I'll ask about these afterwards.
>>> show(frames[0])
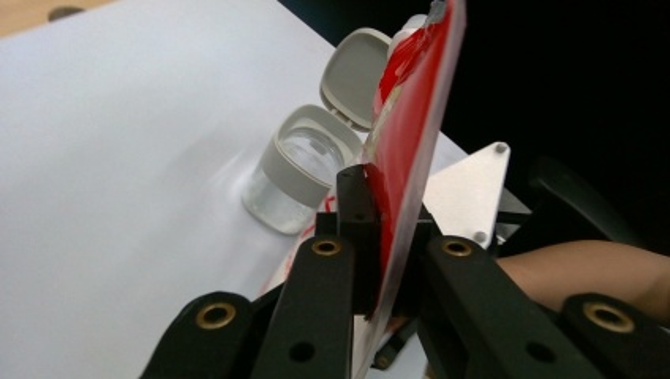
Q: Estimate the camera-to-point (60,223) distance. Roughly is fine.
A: 26 centimetres
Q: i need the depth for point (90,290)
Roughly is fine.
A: 25 centimetres
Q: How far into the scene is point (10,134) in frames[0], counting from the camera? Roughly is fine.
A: 27 centimetres
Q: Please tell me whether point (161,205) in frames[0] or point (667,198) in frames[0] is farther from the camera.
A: point (667,198) in frames[0]
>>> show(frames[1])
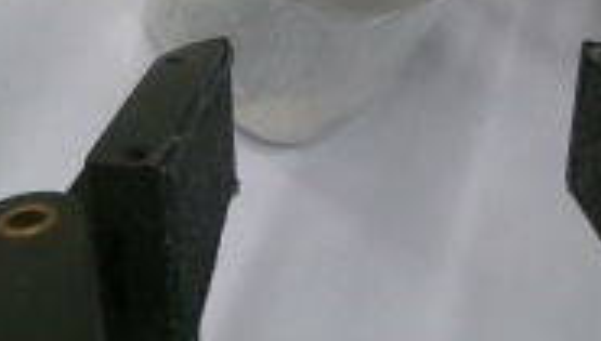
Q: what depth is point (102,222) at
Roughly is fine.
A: 8 centimetres
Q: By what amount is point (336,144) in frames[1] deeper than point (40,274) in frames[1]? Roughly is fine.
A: 15 centimetres
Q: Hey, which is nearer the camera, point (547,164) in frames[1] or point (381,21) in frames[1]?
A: point (381,21) in frames[1]
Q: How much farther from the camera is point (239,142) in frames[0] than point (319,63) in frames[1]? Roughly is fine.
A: 19 centimetres
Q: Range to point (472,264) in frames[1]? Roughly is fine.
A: 21 centimetres
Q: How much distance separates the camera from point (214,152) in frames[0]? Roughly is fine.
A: 35 centimetres
